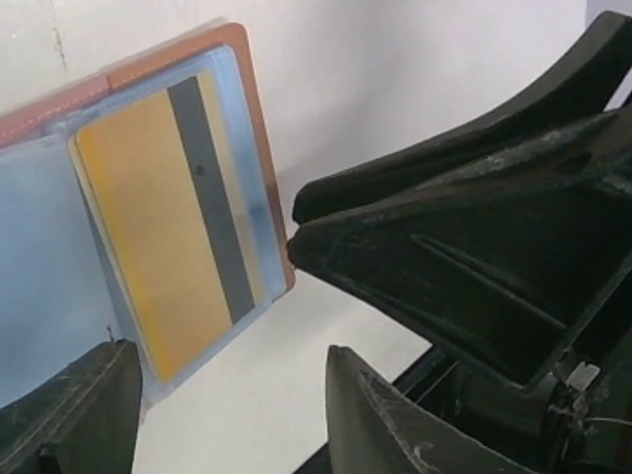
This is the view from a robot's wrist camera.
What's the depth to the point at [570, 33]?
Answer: Approximately 54.8 centimeters.
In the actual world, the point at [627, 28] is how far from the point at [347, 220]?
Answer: Approximately 10.0 centimeters.
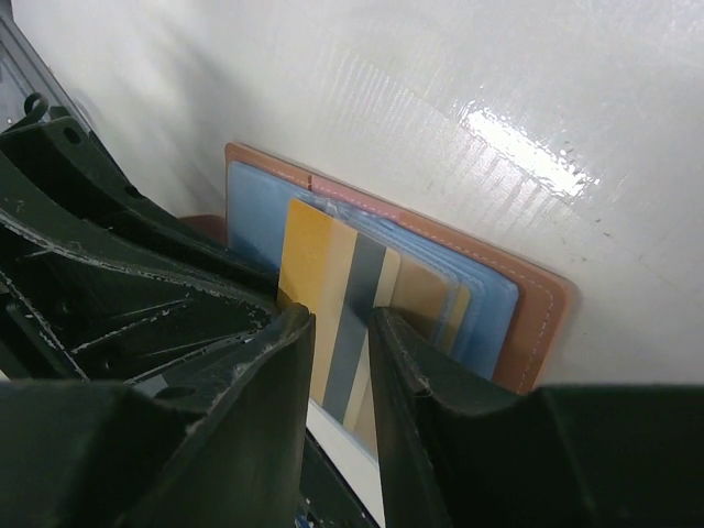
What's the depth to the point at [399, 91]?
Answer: Approximately 13.3 centimeters.
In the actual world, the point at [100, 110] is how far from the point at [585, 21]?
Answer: Approximately 32.6 centimeters.
